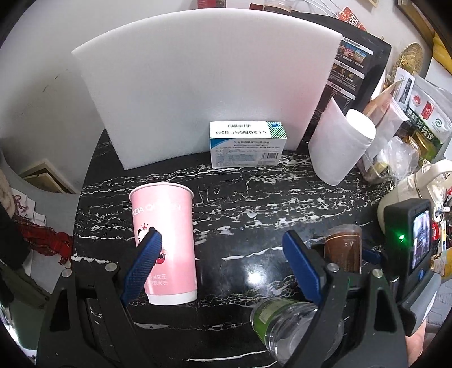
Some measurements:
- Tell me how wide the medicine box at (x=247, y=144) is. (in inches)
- about 3.2 in
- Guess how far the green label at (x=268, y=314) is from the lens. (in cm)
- about 13.4 cm
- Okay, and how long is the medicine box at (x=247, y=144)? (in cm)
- about 12.3 cm
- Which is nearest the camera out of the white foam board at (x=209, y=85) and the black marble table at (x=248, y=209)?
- the white foam board
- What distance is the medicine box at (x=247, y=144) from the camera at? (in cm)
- about 26.8 cm
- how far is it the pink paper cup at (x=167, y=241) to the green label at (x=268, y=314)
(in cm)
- about 13.3 cm
